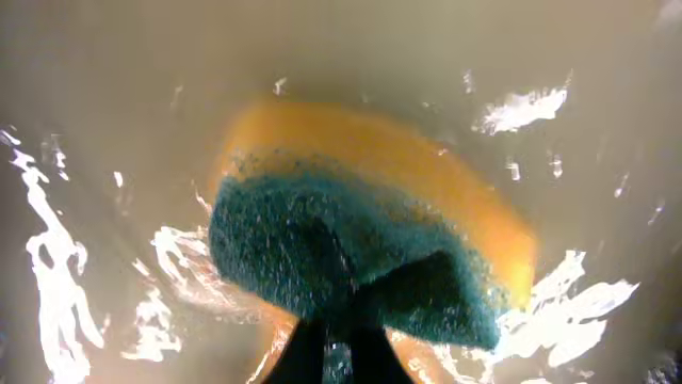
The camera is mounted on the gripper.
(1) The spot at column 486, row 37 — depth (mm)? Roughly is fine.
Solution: approx. 73mm
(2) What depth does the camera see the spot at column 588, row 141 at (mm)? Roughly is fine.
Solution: approx. 80mm
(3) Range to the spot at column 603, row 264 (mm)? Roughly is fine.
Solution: approx. 94mm
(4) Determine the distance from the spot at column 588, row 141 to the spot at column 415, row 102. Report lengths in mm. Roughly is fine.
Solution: approx. 42mm
